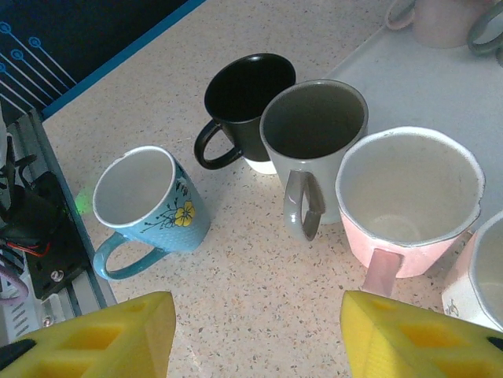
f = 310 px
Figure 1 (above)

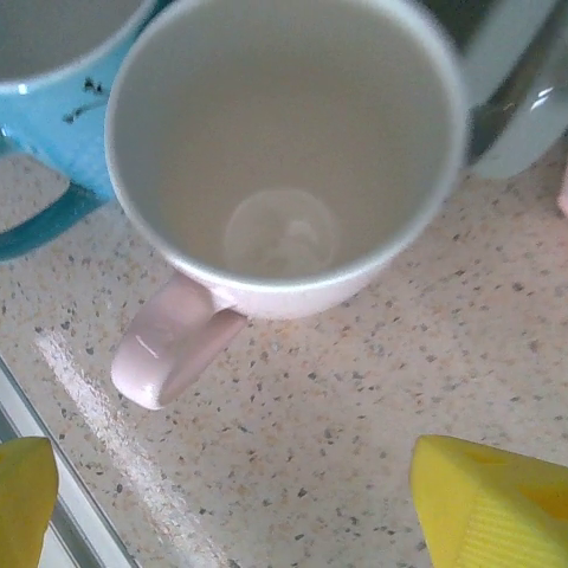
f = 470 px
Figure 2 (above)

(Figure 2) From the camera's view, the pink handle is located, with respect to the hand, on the left.
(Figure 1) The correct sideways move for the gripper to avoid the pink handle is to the left.
